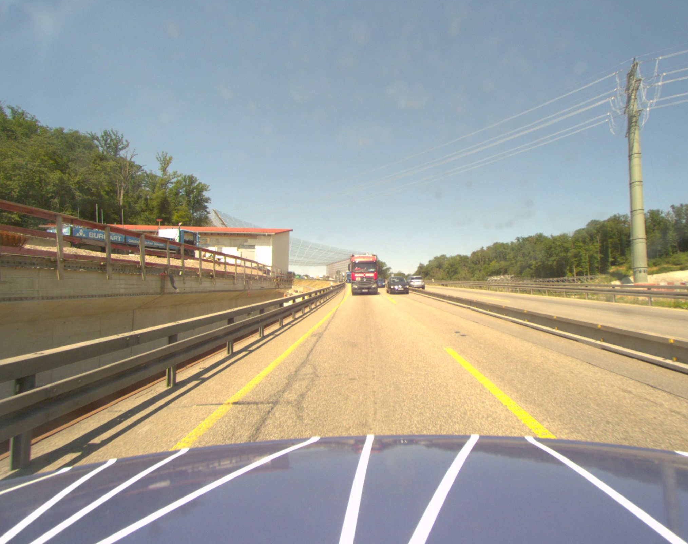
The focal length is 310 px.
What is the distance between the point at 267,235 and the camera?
34.4 meters

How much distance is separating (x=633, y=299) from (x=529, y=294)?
9.24 meters

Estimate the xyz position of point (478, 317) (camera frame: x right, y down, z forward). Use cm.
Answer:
(554, 184, 1209)

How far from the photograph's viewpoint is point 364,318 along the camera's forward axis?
1267cm

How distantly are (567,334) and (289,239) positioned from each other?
39.7 m

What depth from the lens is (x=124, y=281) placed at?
11908 millimetres

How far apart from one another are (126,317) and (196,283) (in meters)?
3.76

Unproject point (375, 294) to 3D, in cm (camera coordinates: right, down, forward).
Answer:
(319, 220, 2991)

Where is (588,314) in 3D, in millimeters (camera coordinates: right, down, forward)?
(9808, 1679, 11434)

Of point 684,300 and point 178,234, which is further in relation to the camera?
point 178,234

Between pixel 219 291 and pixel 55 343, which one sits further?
pixel 219 291

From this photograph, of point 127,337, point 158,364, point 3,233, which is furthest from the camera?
point 127,337

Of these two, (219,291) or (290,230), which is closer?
(219,291)

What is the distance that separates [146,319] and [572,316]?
17946 mm

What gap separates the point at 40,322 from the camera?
9.93 metres

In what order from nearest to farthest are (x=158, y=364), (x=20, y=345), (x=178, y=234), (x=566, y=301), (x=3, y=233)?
(x=158, y=364)
(x=3, y=233)
(x=20, y=345)
(x=566, y=301)
(x=178, y=234)

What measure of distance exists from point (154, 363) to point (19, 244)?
869cm

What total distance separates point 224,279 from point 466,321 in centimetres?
1513

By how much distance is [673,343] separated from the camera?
6348 mm

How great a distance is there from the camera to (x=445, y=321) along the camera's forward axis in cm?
1101

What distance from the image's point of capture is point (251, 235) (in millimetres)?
34507

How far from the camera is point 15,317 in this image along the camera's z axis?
876cm

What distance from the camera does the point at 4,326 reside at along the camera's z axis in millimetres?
9020
